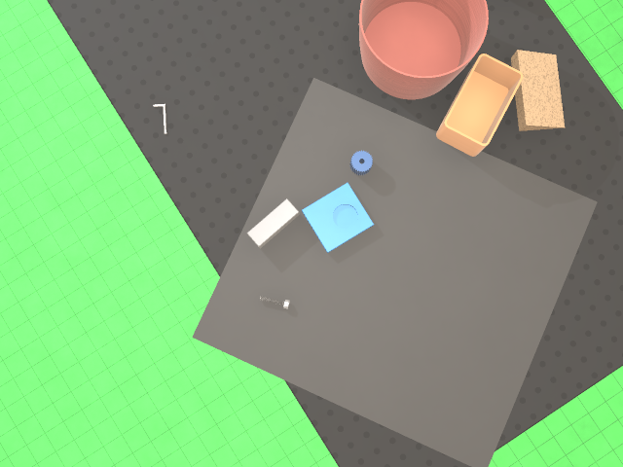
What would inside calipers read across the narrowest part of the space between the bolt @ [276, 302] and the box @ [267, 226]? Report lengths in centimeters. about 5.8 centimetres
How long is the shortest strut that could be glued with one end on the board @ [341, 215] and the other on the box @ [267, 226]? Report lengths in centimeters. about 0.5 centimetres
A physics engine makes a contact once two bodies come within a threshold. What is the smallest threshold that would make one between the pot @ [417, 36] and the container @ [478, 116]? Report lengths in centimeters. about 0.8 centimetres
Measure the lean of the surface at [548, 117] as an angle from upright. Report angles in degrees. about 64°
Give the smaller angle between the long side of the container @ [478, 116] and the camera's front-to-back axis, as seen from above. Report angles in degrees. about 29°
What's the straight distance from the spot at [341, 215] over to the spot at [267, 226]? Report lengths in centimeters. about 9.3 centimetres
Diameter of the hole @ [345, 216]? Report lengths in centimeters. about 3.1 centimetres
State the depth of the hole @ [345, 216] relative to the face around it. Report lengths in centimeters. about 0.4 centimetres
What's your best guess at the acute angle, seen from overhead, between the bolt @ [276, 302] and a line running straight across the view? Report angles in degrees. about 13°
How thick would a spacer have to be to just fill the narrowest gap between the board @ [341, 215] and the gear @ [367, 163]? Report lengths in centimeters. about 1.6 centimetres
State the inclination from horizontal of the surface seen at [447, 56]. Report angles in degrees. about 0°
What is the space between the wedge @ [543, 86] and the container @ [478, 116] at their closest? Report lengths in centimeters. about 0.6 centimetres
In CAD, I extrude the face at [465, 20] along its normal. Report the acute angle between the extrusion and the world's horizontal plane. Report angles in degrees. about 6°
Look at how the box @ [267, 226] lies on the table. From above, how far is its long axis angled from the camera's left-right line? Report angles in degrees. about 41°
